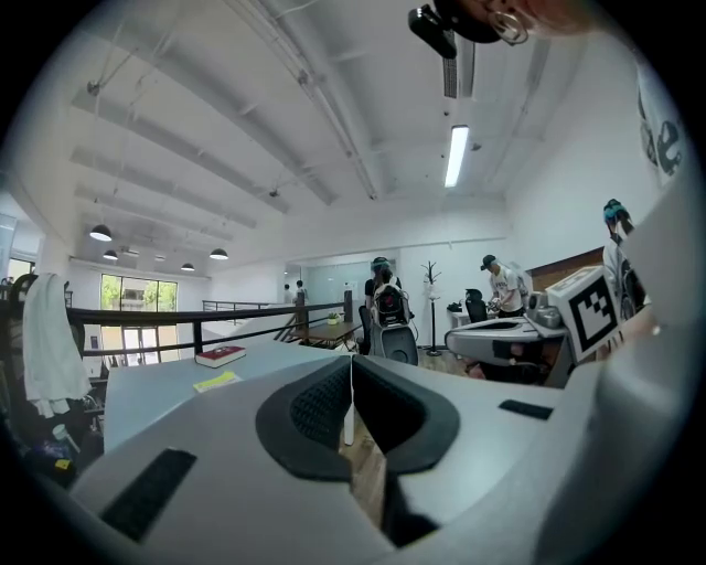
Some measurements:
Tell me if the red book located at (222, 354) is nearer to the camera than 1.2 m.

Yes.

In terms of distance from the camera, by what margin does the surface at (224, 281) exceed the surface at (338, 237), in m?

1.10 m farther.

I need to know which is nearer the camera, the surface at (402, 297) or the surface at (370, 188).

Should be the surface at (402, 297).

the surface at (431, 188) or the surface at (464, 178) nearer to camera

That's the surface at (464, 178).

Can you tell how far the surface at (338, 170) is from the camera, in m?

The camera is 3.09 m from the surface at (338, 170).

How far is the red book located at (222, 354) from the surface at (431, 188), in m?

Approximately 4.58 m.

Work out how far the surface at (402, 297) is from the surface at (464, 178). Report lengths in m.

~3.16 m

What distance separates the surface at (338, 237) from the surface at (224, 281), in m?

The distance is about 4.67 m.

